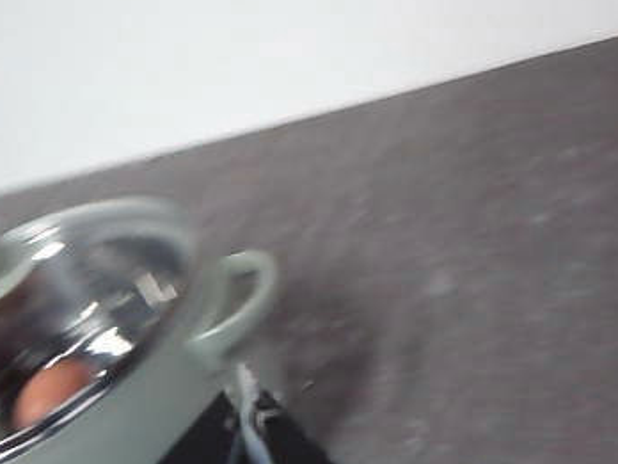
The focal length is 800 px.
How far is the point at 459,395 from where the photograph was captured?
0.460 m

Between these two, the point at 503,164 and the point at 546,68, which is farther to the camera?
the point at 546,68

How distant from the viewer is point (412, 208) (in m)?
0.644

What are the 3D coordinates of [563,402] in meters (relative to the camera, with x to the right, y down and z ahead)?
(0.133, 0.090, 0.430)

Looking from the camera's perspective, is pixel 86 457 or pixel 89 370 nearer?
pixel 86 457

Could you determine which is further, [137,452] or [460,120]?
[460,120]

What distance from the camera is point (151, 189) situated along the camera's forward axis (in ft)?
2.892

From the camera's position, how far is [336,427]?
0.473m

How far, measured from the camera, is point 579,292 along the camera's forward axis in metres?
0.496

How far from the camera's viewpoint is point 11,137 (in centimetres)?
102.6

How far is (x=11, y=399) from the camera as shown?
487 mm

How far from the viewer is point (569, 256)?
527mm

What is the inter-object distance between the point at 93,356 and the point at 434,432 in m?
0.222

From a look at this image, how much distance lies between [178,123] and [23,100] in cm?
20.7

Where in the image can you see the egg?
(54, 390)

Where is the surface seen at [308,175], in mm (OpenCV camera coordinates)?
(-1, -54, 760)

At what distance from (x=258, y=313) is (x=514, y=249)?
0.764 ft

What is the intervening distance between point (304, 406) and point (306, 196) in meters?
0.268
